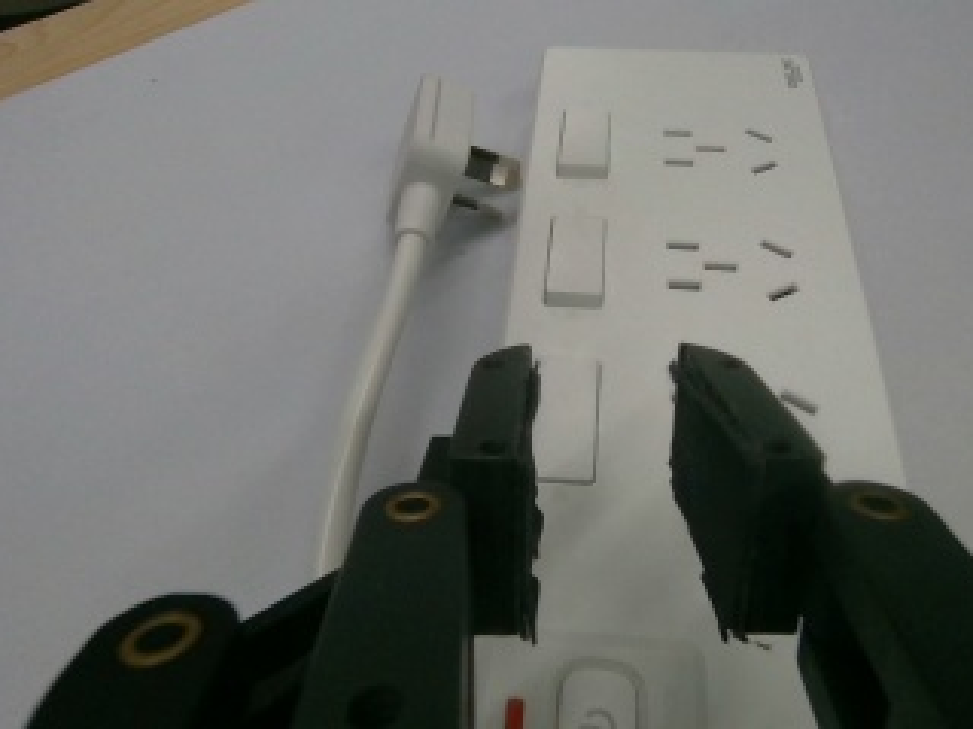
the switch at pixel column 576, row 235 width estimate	13mm
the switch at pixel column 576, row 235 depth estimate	167mm
